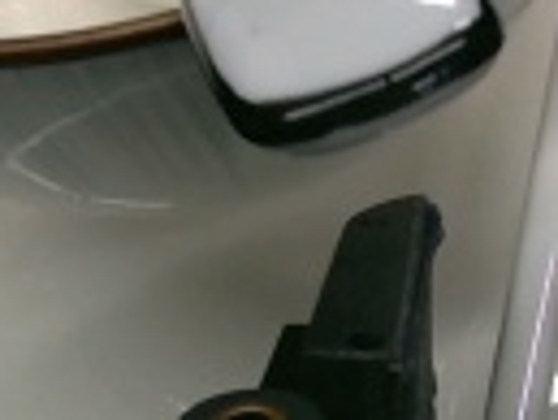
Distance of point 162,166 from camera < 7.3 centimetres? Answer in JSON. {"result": false}
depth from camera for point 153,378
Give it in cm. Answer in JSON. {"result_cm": 13.8}
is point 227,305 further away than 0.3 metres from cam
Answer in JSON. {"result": false}
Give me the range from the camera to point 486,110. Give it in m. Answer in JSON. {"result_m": 0.149}
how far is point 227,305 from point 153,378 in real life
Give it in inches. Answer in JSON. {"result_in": 0.6}
